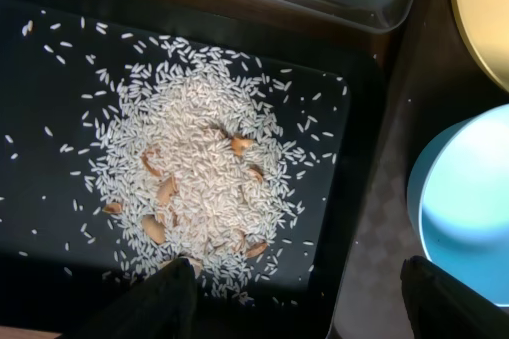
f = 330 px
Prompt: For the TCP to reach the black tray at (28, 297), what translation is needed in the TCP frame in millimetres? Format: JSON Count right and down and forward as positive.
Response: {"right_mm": -165, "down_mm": 91, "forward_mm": 69}

